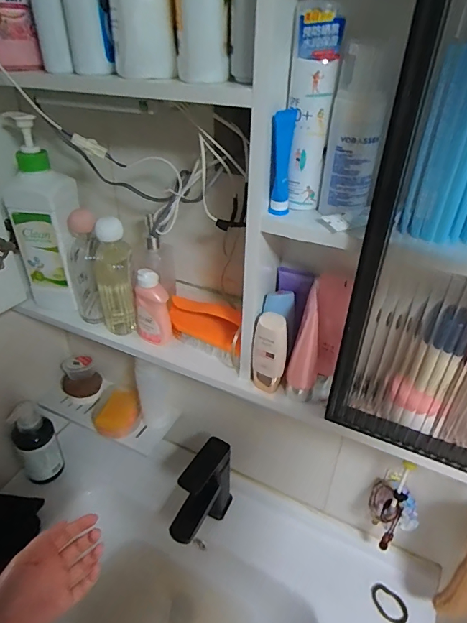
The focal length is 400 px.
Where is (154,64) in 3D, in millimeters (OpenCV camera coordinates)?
(-80, -253, 405)

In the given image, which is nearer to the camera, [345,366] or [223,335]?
[345,366]

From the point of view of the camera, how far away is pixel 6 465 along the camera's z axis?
0.80 meters

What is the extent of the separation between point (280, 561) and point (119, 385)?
17.36 inches

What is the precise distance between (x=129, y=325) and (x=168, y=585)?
481 millimetres

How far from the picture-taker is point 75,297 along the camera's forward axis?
0.60m

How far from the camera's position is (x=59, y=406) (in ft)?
2.66

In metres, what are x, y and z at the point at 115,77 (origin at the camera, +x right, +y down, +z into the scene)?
(-0.125, -0.248, 0.421)

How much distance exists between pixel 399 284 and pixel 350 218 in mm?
121

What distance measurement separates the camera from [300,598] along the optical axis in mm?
688

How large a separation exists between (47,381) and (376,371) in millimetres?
653

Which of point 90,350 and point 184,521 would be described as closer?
point 184,521

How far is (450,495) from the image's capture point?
0.59m

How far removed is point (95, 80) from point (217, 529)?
74.5cm

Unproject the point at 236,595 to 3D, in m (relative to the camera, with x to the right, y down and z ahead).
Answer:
(0.005, 0.498, 0.716)

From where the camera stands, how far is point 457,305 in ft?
1.39

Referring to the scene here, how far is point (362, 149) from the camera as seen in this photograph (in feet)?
1.19

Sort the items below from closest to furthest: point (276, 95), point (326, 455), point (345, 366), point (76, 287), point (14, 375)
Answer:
point (276, 95), point (345, 366), point (76, 287), point (326, 455), point (14, 375)

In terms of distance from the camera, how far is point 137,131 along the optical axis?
1.738 feet

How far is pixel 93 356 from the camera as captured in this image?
81.0 centimetres

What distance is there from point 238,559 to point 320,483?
207mm

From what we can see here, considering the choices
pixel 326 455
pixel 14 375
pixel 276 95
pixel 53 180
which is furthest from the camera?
pixel 14 375

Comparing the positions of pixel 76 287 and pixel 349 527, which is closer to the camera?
pixel 76 287
